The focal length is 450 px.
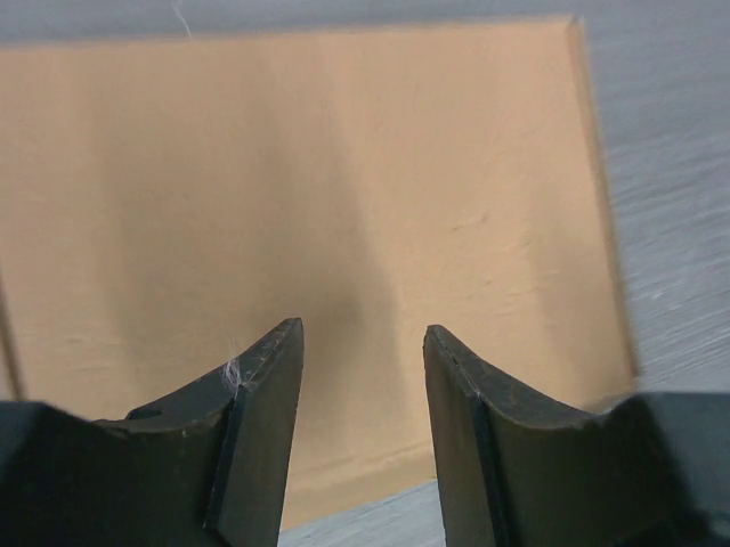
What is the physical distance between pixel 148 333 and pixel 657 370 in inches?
12.41

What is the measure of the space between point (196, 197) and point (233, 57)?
2.31 inches

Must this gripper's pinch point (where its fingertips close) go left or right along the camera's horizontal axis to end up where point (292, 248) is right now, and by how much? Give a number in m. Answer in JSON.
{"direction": "left", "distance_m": 0.028}

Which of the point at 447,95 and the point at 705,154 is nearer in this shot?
the point at 447,95

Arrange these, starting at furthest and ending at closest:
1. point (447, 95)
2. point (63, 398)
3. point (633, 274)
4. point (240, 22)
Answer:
point (633, 274) → point (240, 22) → point (447, 95) → point (63, 398)

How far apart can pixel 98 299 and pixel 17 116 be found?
72 mm

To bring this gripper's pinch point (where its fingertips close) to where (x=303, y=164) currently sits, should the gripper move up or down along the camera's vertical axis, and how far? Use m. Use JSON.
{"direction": "up", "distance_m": 0.063}

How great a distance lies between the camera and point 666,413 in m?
0.035

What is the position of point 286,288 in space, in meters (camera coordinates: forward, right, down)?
(0.185, -0.032, 0.005)

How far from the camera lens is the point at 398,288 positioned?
0.632ft

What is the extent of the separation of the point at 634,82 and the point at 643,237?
0.104 metres

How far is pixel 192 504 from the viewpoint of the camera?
6.2cm

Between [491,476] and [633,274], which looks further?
[633,274]

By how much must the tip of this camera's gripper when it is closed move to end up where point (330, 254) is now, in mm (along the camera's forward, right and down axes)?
(38, -13, -26)

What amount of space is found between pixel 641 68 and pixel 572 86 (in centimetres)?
13.3

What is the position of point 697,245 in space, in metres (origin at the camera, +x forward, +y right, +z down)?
(0.312, 0.234, -0.021)

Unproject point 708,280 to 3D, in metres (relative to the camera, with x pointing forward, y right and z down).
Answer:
(0.315, 0.244, 0.004)

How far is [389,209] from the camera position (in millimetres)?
188

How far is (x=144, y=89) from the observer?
0.560 feet

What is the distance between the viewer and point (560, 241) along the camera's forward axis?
0.210 metres

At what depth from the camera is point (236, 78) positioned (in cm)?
17.9

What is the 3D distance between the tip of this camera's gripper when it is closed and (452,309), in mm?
68

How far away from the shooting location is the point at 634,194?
297 mm

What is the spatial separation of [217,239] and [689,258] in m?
0.315

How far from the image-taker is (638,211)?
0.298 m

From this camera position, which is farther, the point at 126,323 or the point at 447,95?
the point at 447,95

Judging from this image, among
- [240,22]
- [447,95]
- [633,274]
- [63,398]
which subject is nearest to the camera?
[63,398]
